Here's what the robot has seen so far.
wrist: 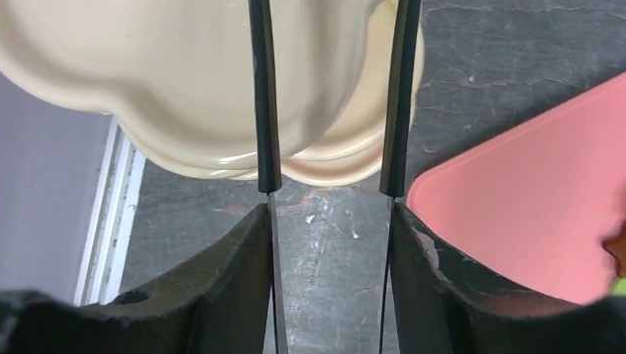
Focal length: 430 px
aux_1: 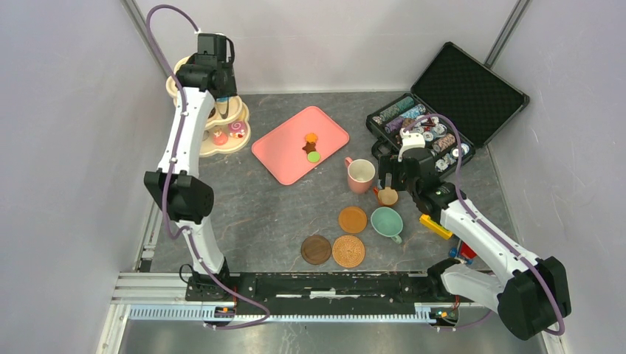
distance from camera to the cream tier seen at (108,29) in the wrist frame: 0.19 m
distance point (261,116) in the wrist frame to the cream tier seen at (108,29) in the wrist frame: 0.11 m
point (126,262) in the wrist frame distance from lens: 0.47 m
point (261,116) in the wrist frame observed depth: 0.13 m
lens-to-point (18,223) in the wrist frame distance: 0.43 m
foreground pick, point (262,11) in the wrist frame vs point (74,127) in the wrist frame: point (262,11) in the wrist frame
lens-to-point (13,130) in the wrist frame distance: 0.39 m
